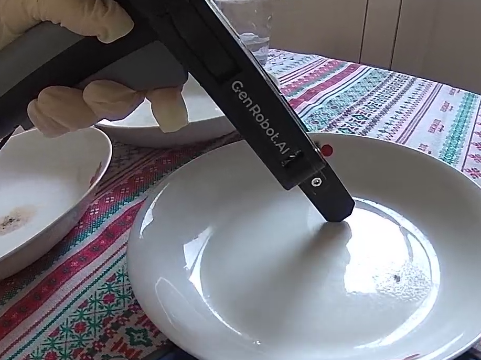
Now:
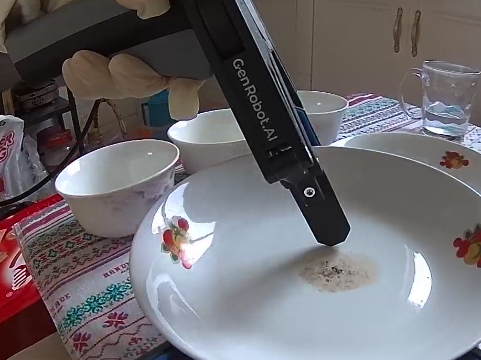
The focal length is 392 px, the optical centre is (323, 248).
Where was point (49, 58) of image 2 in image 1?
moved
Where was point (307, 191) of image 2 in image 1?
moved
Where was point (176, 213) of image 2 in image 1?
moved
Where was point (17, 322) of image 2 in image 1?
out of view
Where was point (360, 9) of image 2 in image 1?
out of view
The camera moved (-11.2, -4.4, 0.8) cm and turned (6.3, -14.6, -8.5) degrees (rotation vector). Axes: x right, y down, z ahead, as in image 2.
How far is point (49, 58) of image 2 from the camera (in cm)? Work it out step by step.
Match in image 1: it moved, so can't triangulate
Estimated depth ≈ 15.1 cm
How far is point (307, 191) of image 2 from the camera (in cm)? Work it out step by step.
Match in image 1: it moved, so can't triangulate
Estimated depth ≈ 15.9 cm
